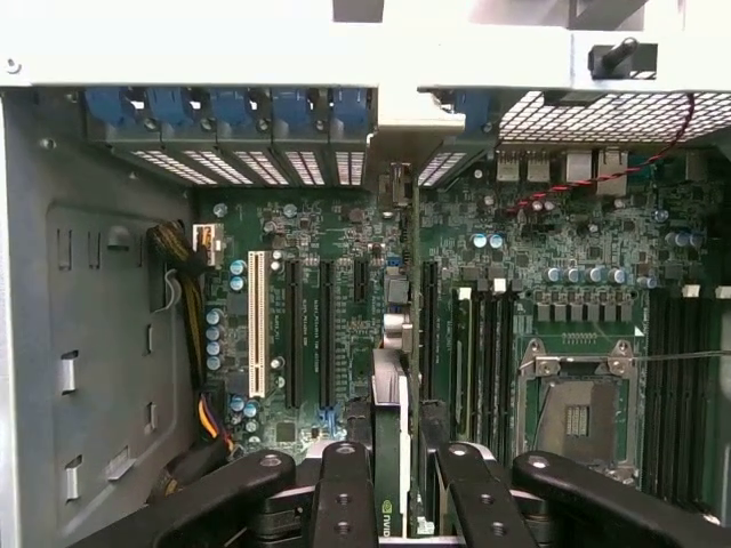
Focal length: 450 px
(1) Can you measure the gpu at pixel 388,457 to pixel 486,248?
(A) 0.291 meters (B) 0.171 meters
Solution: B
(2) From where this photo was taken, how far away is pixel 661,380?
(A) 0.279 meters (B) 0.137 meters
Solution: A
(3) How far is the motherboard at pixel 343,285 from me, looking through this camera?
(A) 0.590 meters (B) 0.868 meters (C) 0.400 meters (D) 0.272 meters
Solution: D
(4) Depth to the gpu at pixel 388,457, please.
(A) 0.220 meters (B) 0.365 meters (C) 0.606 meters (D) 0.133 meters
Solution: D
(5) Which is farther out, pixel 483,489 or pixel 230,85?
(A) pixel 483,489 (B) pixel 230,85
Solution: B
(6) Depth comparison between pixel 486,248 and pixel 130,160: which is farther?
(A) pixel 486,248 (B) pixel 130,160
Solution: A
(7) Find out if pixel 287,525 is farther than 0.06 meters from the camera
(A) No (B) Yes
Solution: B
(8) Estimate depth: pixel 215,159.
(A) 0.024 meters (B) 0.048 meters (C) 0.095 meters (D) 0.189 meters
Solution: D
